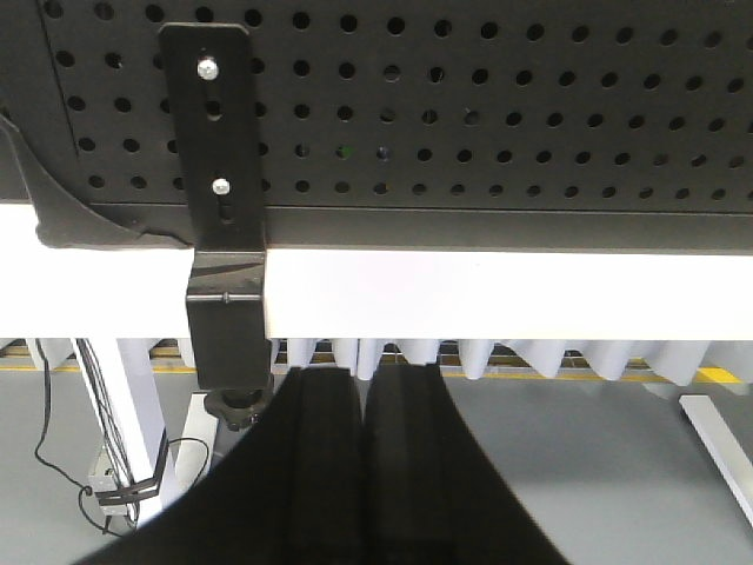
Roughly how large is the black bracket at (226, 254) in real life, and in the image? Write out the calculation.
Real size ~ 15.1 cm
Edges: (203, 25), (240, 390)
Size in the image = sqrt((240 - 203)**2 + (390 - 25)**2) = 367 px
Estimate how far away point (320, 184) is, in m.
0.244
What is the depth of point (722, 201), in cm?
25.7
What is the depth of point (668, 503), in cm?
111.4
